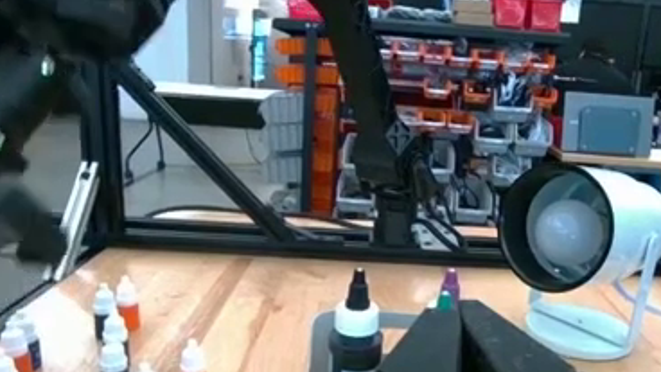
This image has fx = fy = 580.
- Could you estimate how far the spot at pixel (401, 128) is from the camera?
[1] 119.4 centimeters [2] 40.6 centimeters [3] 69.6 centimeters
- 3
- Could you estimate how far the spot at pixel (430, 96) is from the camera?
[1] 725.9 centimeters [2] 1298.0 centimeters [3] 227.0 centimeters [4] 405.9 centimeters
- 3
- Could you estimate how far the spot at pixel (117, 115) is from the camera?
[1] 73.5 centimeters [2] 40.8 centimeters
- 1
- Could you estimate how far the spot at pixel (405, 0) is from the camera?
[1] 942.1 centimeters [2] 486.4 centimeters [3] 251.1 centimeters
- 3
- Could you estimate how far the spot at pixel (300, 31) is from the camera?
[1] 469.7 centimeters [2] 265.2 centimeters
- 2
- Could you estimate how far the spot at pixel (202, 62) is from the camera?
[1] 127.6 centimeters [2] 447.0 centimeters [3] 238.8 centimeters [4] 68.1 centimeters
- 2
